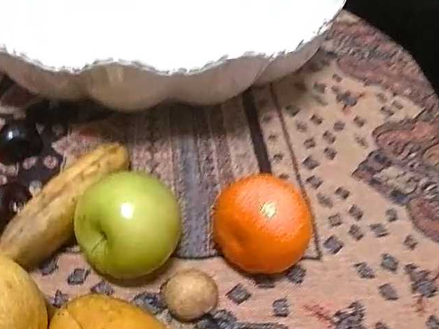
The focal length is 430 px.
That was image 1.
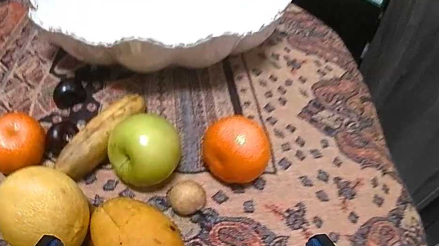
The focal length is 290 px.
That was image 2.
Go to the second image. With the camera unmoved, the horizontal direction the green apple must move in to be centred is right.
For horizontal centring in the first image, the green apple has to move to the right.
